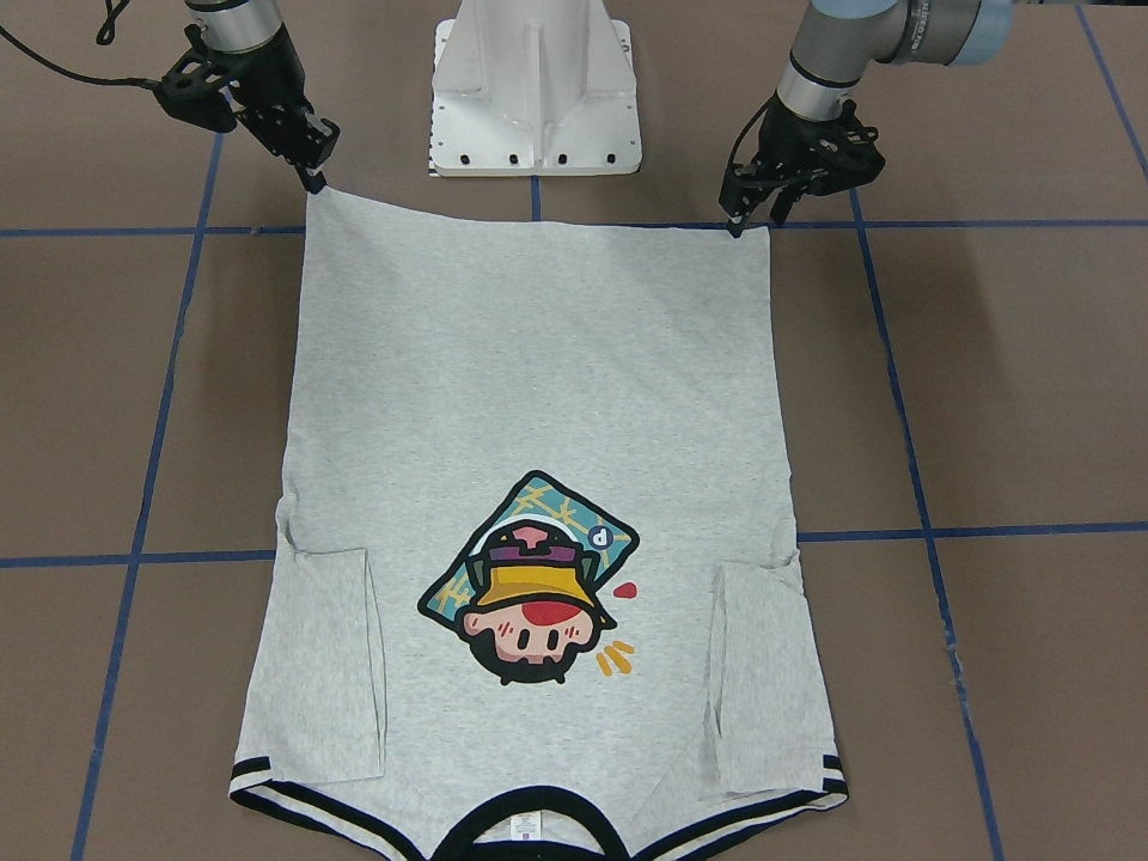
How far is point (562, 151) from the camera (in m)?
1.030
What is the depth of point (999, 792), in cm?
75.4
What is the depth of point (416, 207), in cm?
100.4
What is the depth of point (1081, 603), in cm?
83.8
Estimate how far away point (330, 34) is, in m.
1.119
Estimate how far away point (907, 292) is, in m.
0.986
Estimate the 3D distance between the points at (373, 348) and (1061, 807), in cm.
81.5
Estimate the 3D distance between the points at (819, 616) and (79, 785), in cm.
69.3
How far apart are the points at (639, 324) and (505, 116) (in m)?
0.337
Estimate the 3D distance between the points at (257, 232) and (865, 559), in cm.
77.9
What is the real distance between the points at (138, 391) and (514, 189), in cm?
48.8
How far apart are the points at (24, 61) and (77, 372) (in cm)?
48.3
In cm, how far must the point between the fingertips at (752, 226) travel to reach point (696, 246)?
7.8
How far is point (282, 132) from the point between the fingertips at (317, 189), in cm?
9.6
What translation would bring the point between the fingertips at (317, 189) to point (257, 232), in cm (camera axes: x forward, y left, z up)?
3.9, 8.4, -3.9
